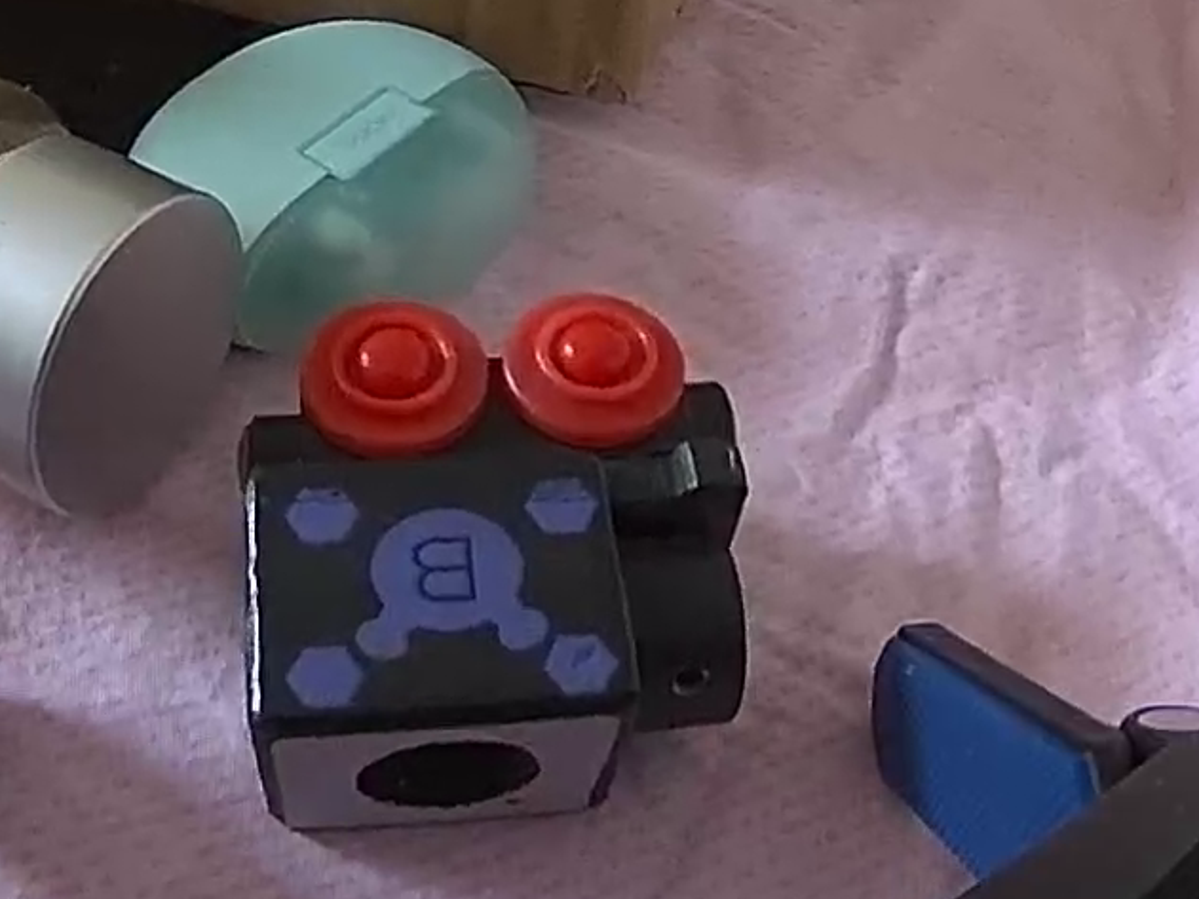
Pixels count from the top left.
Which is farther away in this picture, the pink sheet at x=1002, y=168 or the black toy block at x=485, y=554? pink sheet
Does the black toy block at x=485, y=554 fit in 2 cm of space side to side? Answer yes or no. No.
